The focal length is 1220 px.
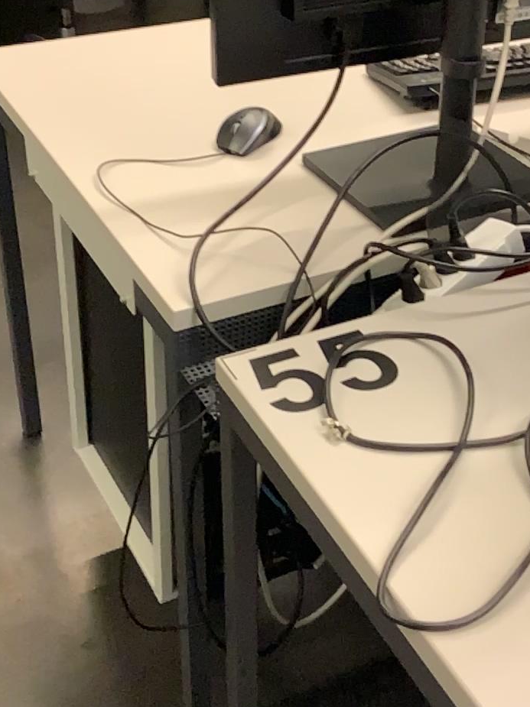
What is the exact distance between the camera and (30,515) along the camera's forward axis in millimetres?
2105

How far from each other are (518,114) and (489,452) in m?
0.77

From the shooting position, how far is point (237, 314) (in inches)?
52.1

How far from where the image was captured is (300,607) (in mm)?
1634

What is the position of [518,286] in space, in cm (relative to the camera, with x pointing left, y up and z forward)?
(-28, 7, 134)

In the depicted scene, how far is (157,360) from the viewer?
5.02ft

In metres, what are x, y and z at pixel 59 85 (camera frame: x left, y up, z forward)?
(0.30, 0.39, 1.76)

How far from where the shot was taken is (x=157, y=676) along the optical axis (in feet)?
6.00

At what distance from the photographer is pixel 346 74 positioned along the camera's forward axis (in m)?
1.83

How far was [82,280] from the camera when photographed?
1.73m

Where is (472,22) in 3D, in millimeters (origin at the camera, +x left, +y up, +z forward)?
(-238, 381, 1368)

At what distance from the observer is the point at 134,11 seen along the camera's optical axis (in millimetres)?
3261

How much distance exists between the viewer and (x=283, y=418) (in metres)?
1.15
